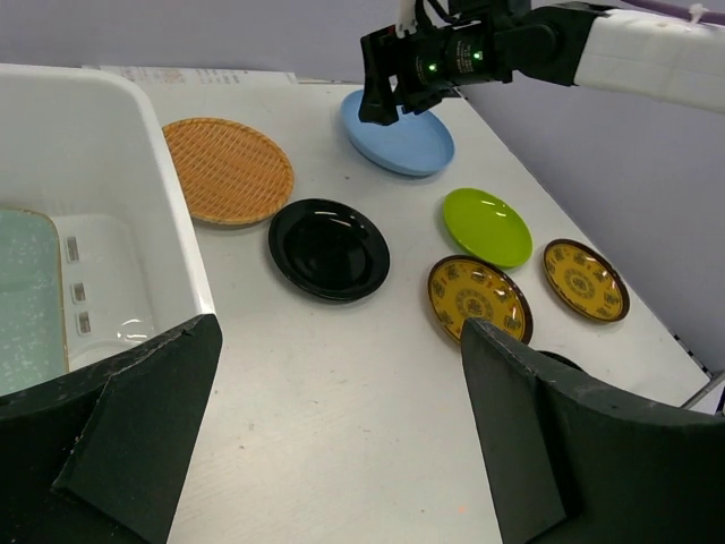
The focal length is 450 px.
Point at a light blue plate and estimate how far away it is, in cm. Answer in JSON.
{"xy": [416, 146], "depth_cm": 73.5}
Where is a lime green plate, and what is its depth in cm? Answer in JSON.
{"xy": [487, 227], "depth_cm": 67.6}
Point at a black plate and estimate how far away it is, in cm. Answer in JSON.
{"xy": [325, 246], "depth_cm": 54.2}
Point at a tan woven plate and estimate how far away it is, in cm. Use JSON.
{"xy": [235, 175], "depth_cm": 55.6}
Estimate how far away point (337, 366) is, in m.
0.462
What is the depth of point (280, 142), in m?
0.635
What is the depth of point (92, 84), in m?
0.344
